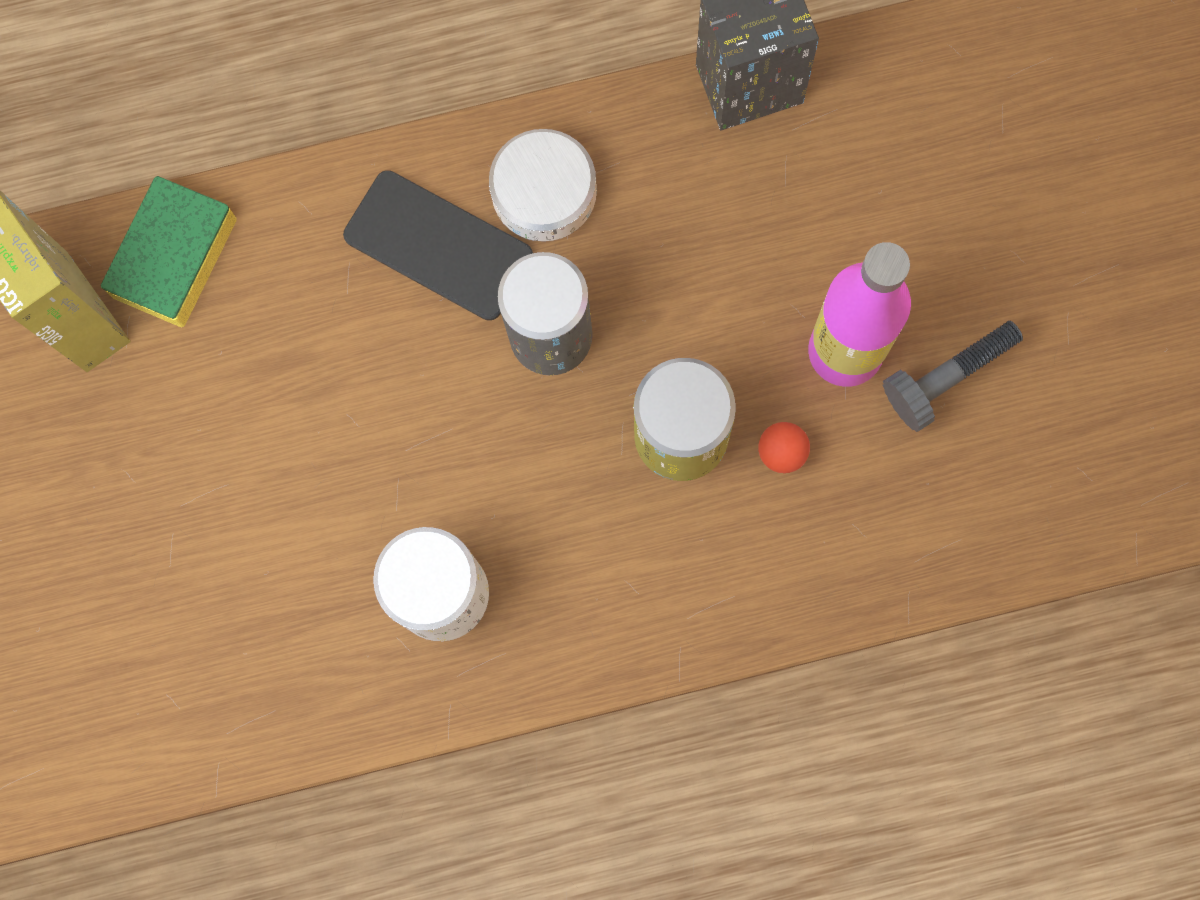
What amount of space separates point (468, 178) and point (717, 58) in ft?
0.76

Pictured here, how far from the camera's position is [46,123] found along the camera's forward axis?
2225 mm

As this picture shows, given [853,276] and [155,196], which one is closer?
[853,276]

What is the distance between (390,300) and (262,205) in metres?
0.13

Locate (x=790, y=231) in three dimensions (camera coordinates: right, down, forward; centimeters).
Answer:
(15.3, -17.6, 138.1)

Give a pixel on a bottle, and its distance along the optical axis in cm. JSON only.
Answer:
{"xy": [861, 317], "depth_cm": 119.6}

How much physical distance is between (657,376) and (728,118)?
25.5 centimetres

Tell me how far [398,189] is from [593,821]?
36.92 inches

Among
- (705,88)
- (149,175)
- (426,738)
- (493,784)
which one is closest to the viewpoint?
(426,738)

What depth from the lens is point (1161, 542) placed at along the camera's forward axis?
132.6 cm

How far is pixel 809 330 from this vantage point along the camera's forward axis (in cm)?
136.5

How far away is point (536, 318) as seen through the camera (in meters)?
1.25

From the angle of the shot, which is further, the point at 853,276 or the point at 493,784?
the point at 493,784

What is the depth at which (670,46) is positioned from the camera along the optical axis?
2.23 m

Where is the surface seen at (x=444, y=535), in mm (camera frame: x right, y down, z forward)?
(-111, 61, 1230)

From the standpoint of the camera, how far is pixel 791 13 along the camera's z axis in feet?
4.20

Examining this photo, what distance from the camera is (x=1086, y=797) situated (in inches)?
80.06

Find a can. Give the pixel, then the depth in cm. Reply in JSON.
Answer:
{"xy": [546, 313], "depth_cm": 124.6}

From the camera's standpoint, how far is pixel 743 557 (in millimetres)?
1332
